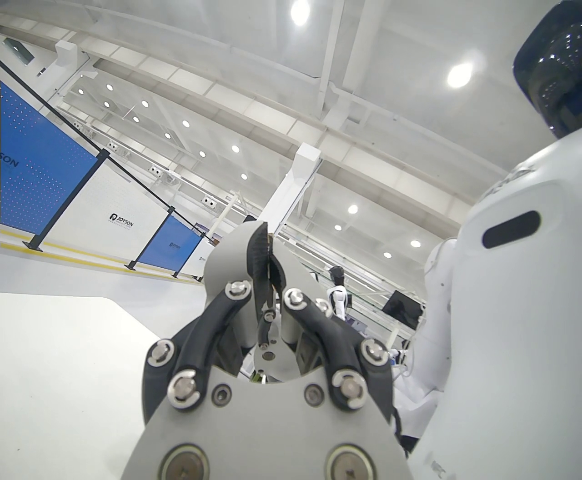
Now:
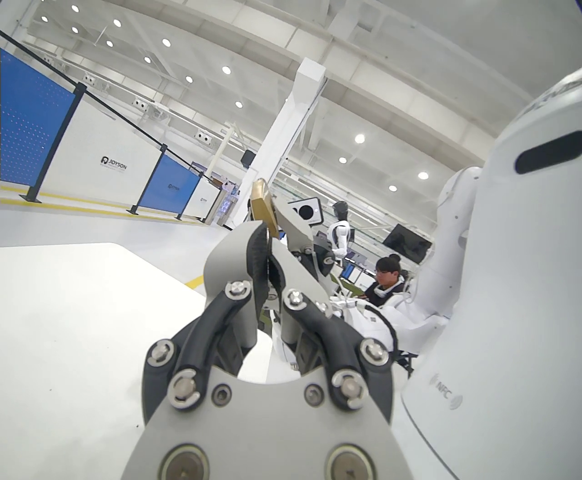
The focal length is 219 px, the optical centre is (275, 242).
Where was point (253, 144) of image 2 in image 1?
[255, 210]
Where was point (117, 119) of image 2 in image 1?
[132, 181]
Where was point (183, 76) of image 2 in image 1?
[197, 151]
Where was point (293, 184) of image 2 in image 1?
[291, 248]
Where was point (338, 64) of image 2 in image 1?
[332, 148]
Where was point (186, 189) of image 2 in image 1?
[187, 248]
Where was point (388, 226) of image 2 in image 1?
[386, 292]
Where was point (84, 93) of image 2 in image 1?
[106, 158]
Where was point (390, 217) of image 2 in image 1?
[387, 283]
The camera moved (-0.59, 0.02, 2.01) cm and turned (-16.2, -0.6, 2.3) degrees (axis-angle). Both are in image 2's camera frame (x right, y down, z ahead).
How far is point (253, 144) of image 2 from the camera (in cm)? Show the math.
In image 1: (255, 210)
Lens distortion: small
With the camera's turn undone = (255, 210) rotated by (16.2, 0.6, -2.3) degrees = (253, 143)
Disparity in y = 143 - 144 = -1 px, too small to triangulate
Estimated depth ≈ 599.7 cm
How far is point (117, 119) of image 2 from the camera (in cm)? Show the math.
In image 1: (132, 181)
Lens distortion: too large to triangulate
Estimated depth ≈ 229.3 cm
